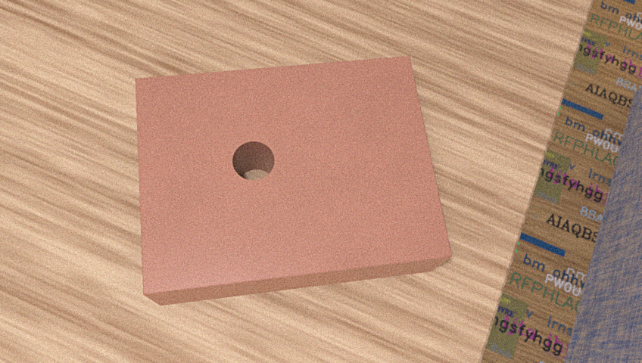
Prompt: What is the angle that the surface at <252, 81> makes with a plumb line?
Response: 90 degrees

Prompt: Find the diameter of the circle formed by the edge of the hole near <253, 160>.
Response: 25 mm

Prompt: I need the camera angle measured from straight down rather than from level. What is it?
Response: 20 degrees

